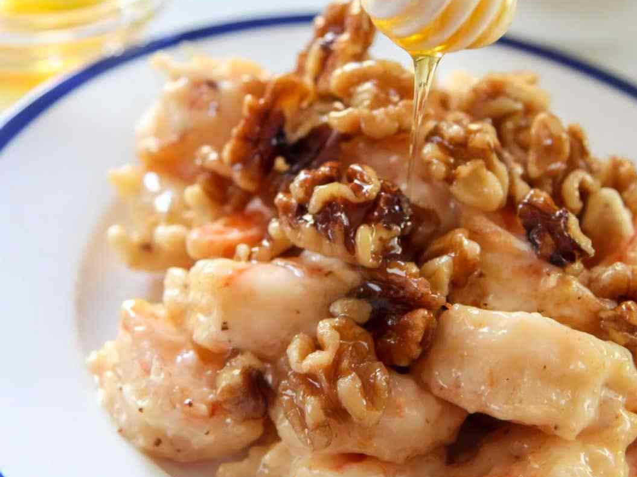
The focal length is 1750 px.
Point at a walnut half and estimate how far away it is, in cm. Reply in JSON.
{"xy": [346, 214], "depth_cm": 37.4}
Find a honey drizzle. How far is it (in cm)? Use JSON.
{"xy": [418, 108], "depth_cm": 38.6}
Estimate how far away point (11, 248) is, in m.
0.404
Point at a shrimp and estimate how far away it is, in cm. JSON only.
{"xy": [529, 370], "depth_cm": 35.6}
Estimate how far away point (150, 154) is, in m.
0.426
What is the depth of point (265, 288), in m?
0.374
